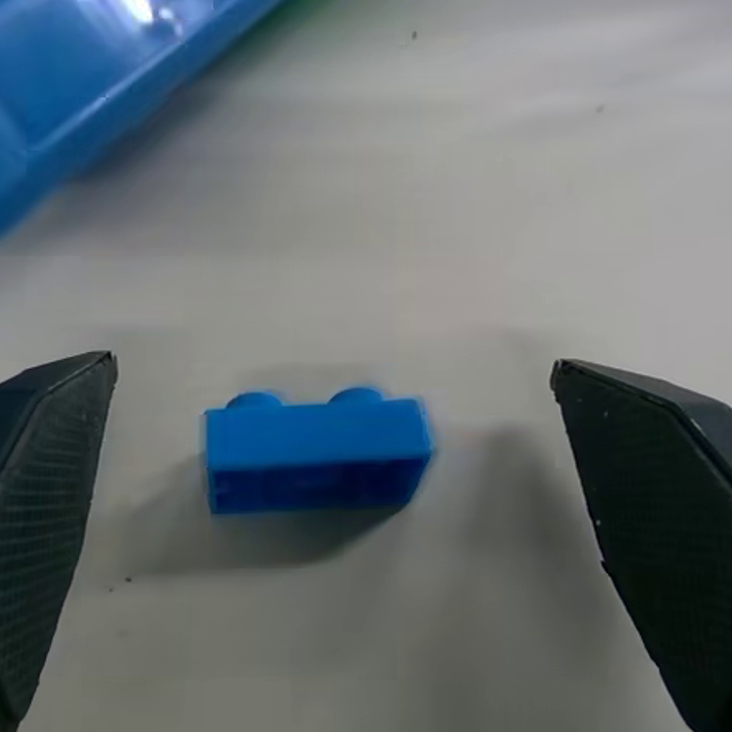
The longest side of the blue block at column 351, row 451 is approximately 3.1 centimeters.
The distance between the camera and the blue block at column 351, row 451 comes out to 9.1 centimeters.
